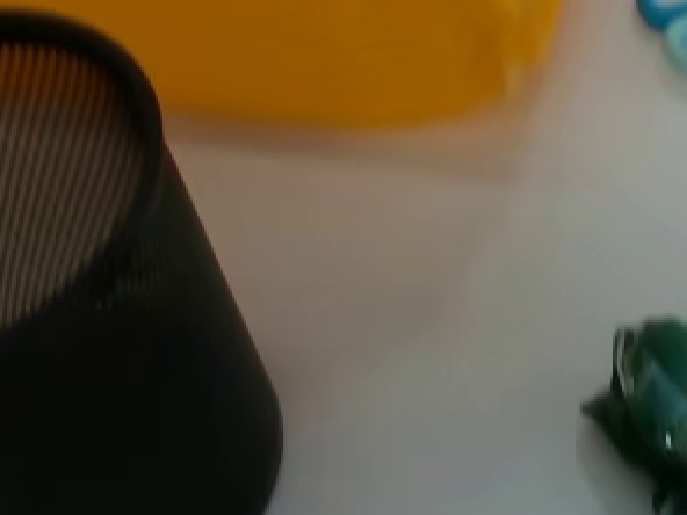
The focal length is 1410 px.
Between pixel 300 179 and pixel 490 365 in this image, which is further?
pixel 300 179

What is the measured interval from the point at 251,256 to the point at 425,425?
70mm

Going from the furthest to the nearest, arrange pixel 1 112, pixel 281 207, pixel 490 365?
pixel 281 207 → pixel 490 365 → pixel 1 112

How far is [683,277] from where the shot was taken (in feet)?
1.106

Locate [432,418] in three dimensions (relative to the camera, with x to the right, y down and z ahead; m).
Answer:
(0.021, 0.038, 0.327)

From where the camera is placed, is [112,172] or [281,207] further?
[281,207]

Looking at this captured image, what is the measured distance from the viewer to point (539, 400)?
32.4 cm

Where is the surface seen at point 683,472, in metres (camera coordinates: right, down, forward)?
(0.069, 0.044, 0.283)

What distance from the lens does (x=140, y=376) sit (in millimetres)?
262

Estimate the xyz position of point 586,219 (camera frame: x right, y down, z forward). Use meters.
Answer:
(0.061, -0.010, 0.353)

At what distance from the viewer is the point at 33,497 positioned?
27.0cm

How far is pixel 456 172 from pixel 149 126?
133 mm

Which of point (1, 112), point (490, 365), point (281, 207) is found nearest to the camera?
point (1, 112)

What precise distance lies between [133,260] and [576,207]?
147 mm

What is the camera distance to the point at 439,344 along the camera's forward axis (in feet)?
1.110

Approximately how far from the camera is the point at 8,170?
30.3 cm

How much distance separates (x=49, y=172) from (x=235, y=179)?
0.279ft

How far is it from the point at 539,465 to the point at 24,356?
12.7 centimetres

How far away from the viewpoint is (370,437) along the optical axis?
12.87 inches

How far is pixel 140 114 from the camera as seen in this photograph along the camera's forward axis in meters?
0.257

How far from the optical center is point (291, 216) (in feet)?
1.215

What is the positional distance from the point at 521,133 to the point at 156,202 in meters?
0.152

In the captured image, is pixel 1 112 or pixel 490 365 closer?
pixel 1 112
